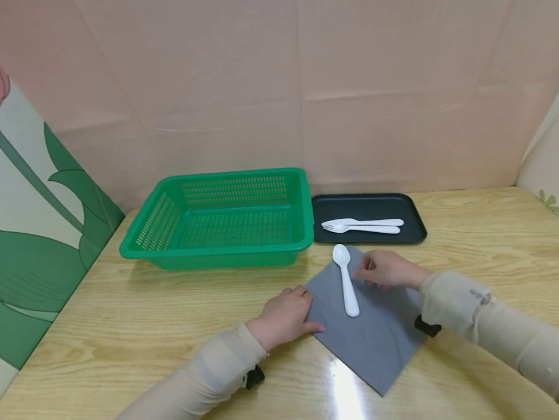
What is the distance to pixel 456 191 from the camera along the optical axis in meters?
0.690

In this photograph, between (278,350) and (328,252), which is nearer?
(278,350)

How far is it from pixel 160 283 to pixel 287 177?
0.369 m

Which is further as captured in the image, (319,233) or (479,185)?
(479,185)

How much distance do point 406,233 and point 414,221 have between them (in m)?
0.043

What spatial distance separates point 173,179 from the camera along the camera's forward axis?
65.0cm

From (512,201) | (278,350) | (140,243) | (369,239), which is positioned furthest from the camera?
(512,201)

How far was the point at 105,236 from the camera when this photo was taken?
2.131ft

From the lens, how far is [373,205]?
65.4 cm

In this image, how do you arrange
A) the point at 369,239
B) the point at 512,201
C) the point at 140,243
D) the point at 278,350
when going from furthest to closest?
the point at 512,201
the point at 369,239
the point at 140,243
the point at 278,350

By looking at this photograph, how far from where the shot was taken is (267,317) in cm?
37.7

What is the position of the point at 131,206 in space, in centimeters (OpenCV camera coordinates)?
(-40.5, -1.1, 74.9)

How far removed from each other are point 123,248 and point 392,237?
52.0 cm

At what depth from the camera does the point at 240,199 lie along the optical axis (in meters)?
0.691

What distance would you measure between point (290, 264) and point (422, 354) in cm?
25.6

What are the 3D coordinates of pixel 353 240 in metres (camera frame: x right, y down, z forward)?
(0.155, 0.071, 0.579)

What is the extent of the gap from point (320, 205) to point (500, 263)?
363 millimetres

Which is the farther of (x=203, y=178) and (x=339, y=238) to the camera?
(x=203, y=178)

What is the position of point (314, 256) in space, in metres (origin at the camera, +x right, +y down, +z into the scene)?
(0.070, 0.105, 0.563)

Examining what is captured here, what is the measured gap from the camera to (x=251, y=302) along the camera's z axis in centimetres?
49.4

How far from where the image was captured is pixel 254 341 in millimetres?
338

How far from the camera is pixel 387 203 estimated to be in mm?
657

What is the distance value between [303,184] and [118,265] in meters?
0.444
